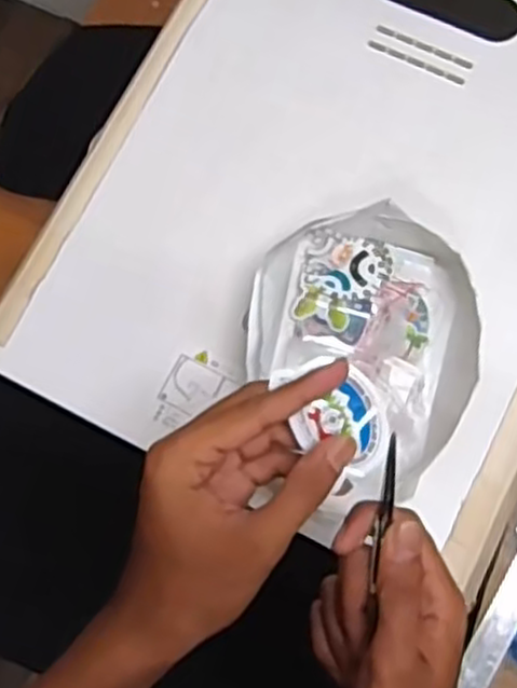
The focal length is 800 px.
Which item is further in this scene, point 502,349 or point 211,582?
point 502,349

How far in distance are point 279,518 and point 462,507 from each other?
22.5cm

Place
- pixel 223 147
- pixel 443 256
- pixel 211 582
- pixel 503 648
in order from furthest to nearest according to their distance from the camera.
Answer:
pixel 503 648
pixel 223 147
pixel 443 256
pixel 211 582

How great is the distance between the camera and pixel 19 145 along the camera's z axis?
0.81 metres

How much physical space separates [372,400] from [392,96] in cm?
31.7

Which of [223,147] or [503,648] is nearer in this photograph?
[223,147]

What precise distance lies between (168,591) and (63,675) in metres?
0.06

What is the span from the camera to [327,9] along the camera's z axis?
0.63 meters

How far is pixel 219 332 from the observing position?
1.929ft

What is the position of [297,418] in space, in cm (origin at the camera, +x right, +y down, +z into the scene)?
(1.9, 3.6, 38.7)

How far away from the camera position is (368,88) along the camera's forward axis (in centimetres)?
61.2

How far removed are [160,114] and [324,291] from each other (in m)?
0.20

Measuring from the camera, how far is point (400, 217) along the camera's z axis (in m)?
0.54

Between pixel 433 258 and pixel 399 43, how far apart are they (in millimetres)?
183

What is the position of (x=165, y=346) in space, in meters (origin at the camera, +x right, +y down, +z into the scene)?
(-0.068, 0.001, 0.587)

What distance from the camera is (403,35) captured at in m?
0.62

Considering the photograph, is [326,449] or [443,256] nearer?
[326,449]

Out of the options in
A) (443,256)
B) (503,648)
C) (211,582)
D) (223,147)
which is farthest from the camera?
(503,648)

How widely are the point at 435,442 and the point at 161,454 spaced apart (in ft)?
0.81

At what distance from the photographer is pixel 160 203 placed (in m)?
0.61

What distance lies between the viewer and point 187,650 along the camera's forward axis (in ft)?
1.21

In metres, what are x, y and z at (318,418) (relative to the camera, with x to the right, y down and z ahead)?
(0.029, 0.036, 0.388)

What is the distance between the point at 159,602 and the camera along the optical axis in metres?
0.36
